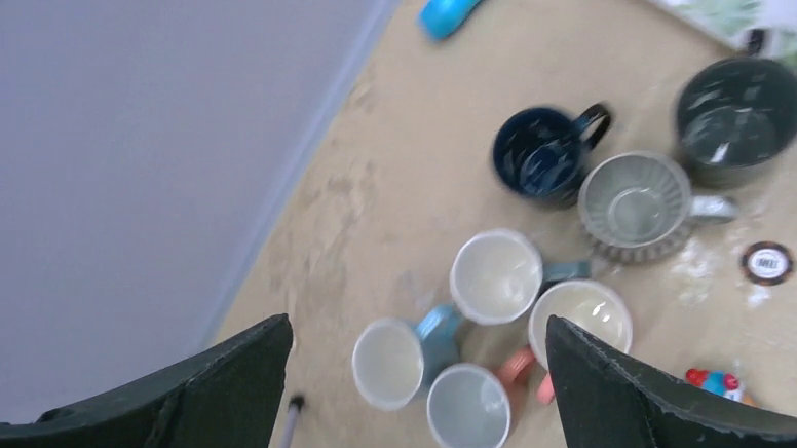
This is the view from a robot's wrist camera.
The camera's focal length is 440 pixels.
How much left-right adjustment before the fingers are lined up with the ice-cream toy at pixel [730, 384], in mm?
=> right 244 mm
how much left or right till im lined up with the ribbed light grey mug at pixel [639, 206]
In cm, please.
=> right 20.7 cm
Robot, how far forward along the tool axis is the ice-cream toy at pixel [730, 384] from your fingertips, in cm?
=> about 7.5 cm
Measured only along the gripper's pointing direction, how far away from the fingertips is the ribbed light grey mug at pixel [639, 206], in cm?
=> about 24.7 cm
